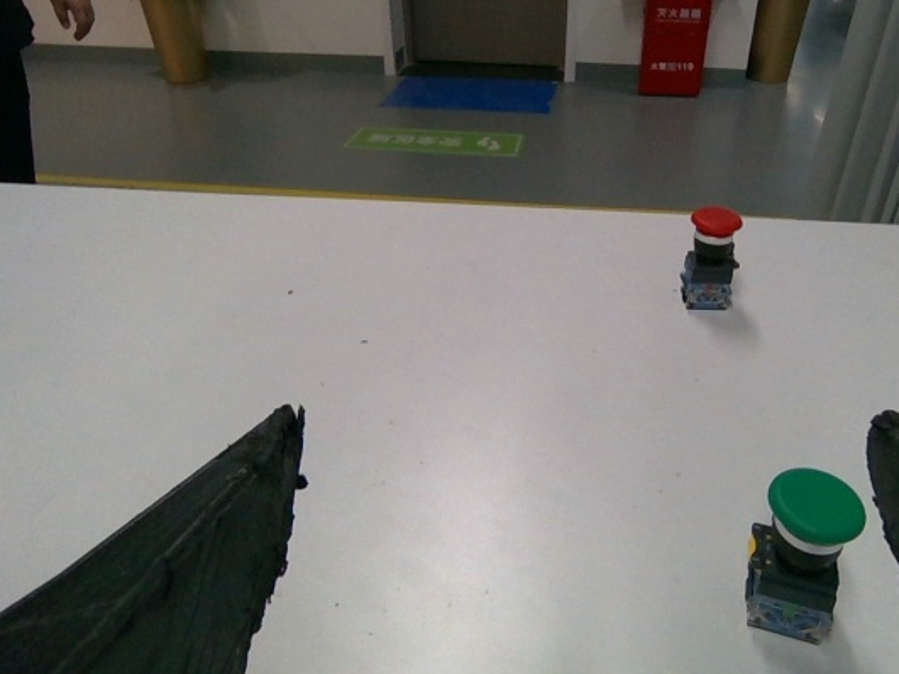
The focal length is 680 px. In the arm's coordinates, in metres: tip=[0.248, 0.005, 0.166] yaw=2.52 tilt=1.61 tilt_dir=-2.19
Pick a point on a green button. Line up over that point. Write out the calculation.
Green button: at (810, 551)
Spot straight below the gripper: below the picture
Error right in the picture ≈ 0.096 m
Error up in the picture ≈ 0.093 m
Picture right, in the arm's axes = (cos(yaw), sin(yaw)) = (cos(2.52), sin(2.52)) = (-0.813, 0.582)
Picture up, in the arm's axes = (-sin(yaw), cos(yaw)) = (-0.582, -0.813)
Move = error right × picture right + error up × picture up = 0.096 × (-0.813, 0.582) + 0.093 × (-0.582, -0.813) = (-0.132, -0.020) m
Target = tip + move = (0.248, 0.005) + (-0.132, -0.020) = (0.116, -0.015) m
Distance to move = √((-0.132)² + (-0.020)²) = 0.134 m
Lined up before moving (within 0.02 m)? 0.134 ≥ 0.02, so no
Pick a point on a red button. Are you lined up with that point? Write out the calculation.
Red button: at (715, 256)
Spot straight below the gripper: below the picture
Error right in the picture ≈ 0.132 m
Error up in the picture ≈ 0.372 m
Picture right, in the arm's axes = (cos(yaw), sin(yaw)) = (cos(2.52), sin(2.52)) = (-0.813, 0.582)
Picture up, in the arm's axes = (-sin(yaw), cos(yaw)) = (-0.582, -0.813)
Move = error right × picture right + error up × picture up = 0.132 × (-0.813, 0.582) + 0.372 × (-0.582, -0.813) = (-0.324, -0.226) m
Target = tip + move = (0.248, 0.005) + (-0.324, -0.226) = (-0.076, -0.221) m
Distance to move = √((-0.324)² + (-0.226)²) = 0.395 m
Lined up (within 0.02 m)? 0.395 ≥ 0.02, so no
